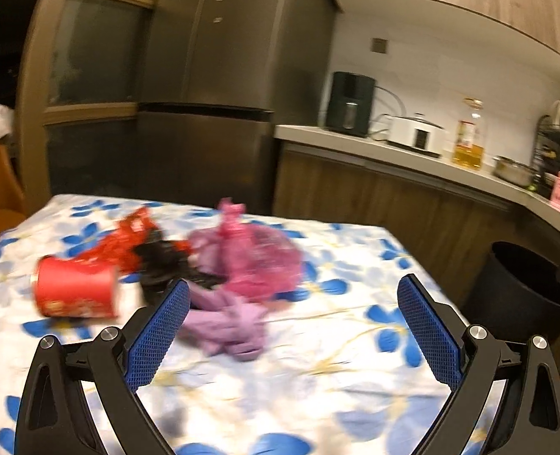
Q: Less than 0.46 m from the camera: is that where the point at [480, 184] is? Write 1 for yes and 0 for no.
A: 0
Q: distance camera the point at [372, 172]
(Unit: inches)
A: 33.3 in
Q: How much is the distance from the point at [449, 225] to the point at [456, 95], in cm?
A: 81.1 cm
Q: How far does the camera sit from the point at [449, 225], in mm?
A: 786 mm
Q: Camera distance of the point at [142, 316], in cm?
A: 7.9 cm
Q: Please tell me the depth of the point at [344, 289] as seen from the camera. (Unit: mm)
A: 320 mm
